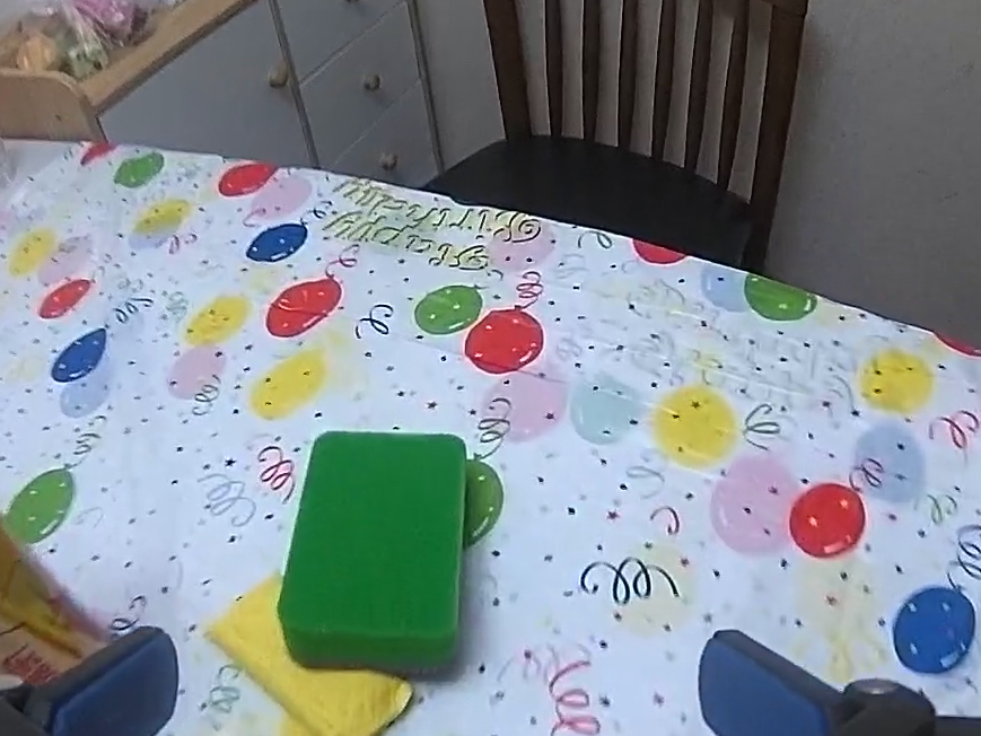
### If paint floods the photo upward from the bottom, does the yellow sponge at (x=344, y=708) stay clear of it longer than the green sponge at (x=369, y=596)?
no

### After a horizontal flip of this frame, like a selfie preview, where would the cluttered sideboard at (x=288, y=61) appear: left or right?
right

